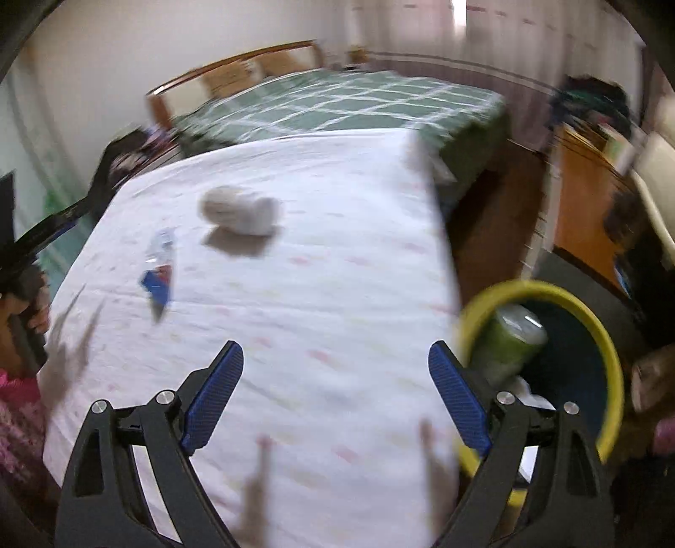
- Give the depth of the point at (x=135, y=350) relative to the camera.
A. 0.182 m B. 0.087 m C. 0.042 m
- A. 0.182 m
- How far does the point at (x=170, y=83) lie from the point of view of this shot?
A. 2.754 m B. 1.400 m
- B. 1.400 m
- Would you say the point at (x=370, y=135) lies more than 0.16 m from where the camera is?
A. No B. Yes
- B. Yes
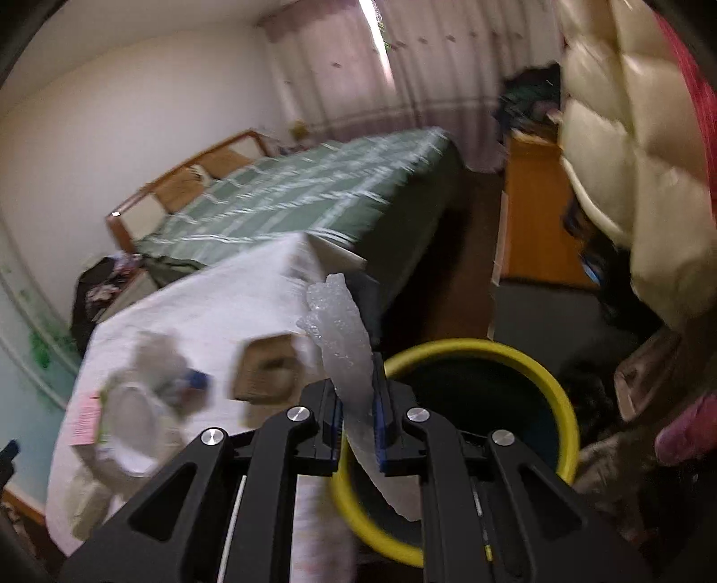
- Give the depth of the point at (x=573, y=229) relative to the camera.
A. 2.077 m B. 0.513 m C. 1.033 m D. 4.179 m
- B. 0.513 m
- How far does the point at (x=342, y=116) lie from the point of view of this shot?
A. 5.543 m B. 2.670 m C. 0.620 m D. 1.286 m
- B. 2.670 m
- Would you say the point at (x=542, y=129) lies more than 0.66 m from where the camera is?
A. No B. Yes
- B. Yes
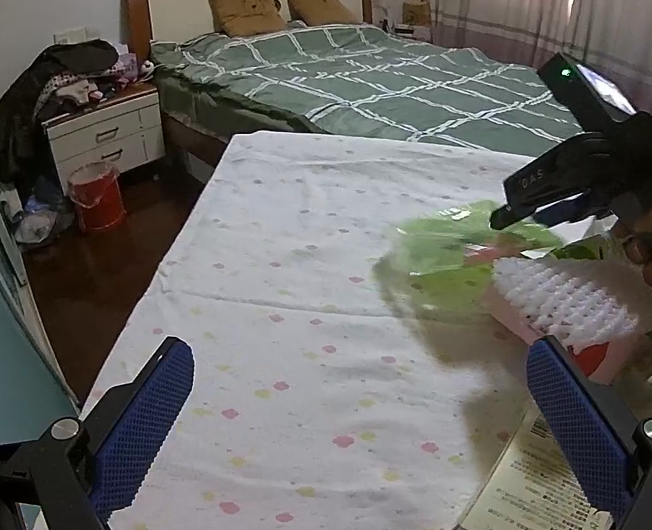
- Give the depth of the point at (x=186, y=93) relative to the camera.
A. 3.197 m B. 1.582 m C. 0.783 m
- B. 1.582 m
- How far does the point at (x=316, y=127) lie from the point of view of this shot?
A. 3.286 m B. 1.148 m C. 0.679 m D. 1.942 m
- B. 1.148 m
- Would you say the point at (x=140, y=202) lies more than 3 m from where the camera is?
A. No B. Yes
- A. No
